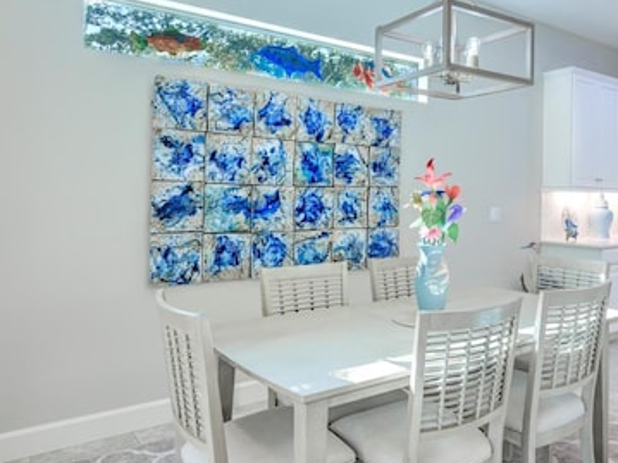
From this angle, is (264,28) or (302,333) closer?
(302,333)

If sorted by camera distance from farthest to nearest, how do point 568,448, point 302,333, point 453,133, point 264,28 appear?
point 453,133, point 264,28, point 568,448, point 302,333

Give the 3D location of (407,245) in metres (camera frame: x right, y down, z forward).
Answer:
(0.76, 0.10, 4.19)

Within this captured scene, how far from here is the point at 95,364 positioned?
3.27 m

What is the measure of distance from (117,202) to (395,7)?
7.92ft

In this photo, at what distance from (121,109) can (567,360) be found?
2597 millimetres

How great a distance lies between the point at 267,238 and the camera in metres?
3.62

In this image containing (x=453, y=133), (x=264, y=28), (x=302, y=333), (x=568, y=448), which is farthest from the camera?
(x=453, y=133)

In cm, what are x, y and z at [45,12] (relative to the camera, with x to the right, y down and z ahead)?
(-131, -112, 300)

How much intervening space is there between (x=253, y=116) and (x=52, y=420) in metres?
1.96

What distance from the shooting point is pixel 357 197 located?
3.93 m

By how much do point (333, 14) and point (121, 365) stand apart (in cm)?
257

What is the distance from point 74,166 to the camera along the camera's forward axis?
3117 millimetres

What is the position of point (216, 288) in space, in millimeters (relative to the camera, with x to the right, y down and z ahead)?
(-536, 332, 3514)

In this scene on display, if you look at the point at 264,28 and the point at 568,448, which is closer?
the point at 568,448

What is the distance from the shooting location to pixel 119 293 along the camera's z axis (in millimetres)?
3292

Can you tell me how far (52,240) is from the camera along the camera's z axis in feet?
10.2

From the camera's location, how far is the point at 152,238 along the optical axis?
3.31 m

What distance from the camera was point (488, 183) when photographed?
183 inches

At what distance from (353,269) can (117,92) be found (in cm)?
188

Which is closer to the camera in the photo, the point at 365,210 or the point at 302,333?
the point at 302,333

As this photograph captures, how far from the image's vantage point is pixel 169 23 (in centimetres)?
334

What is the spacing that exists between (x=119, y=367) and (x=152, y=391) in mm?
245
